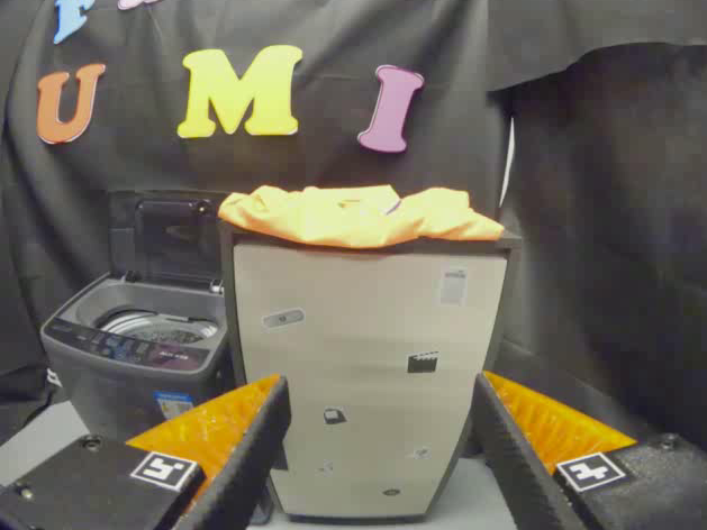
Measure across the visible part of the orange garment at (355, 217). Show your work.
True size ≈ 32.1 cm
Edge pixels: (220, 217), (486, 217)
Apparent size = 486 - 220 = 266 px
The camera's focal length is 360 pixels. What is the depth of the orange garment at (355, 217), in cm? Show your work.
Depth = focal length * true size / apparent size = 360 * 32.1 / 266 = 43.4 cm
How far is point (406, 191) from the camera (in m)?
1.056
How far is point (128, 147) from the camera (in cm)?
86.5
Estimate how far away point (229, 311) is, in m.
0.422
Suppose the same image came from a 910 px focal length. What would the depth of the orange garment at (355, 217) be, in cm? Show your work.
Depth = focal length * true size / apparent size = 910 * 32.1 / 266 = 109.8 cm
